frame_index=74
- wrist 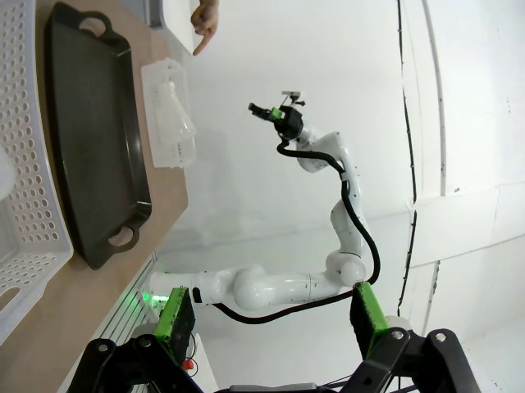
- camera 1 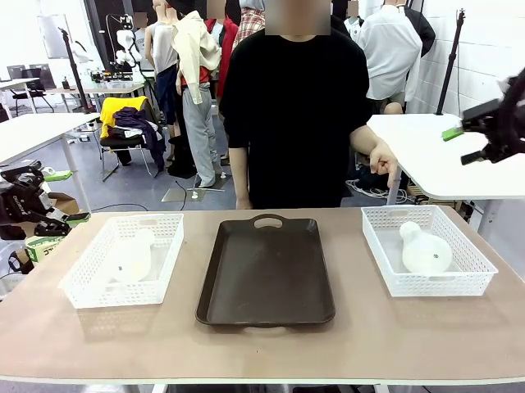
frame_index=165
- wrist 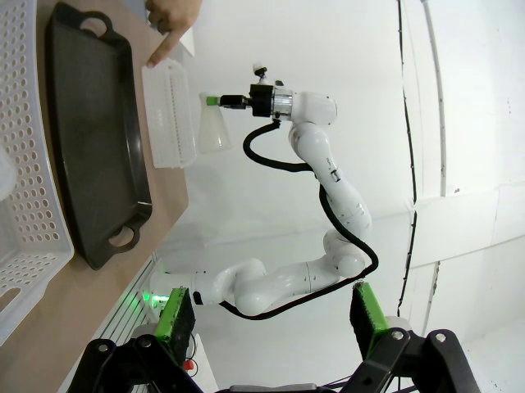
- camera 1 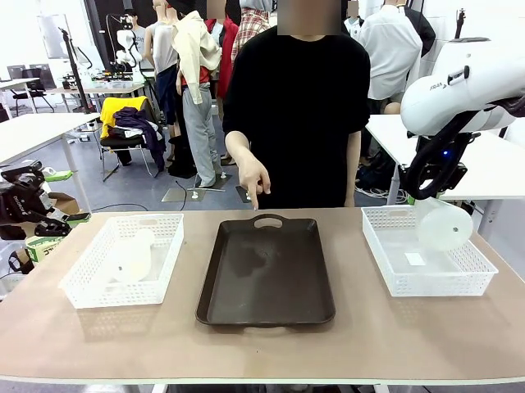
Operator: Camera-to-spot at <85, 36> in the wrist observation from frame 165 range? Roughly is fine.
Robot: 0.4 metres
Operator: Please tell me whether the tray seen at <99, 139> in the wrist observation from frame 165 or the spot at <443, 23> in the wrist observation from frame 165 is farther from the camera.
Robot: The spot at <443, 23> in the wrist observation from frame 165
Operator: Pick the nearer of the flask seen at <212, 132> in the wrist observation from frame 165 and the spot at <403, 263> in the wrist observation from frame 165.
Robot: The flask seen at <212, 132> in the wrist observation from frame 165
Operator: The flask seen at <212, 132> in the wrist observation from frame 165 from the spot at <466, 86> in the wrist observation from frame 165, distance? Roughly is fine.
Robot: 1.6 metres
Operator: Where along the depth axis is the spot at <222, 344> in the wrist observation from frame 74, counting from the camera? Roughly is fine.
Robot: 1.9 metres
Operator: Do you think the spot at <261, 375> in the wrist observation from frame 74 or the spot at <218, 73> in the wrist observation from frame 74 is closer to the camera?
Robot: The spot at <218, 73> in the wrist observation from frame 74
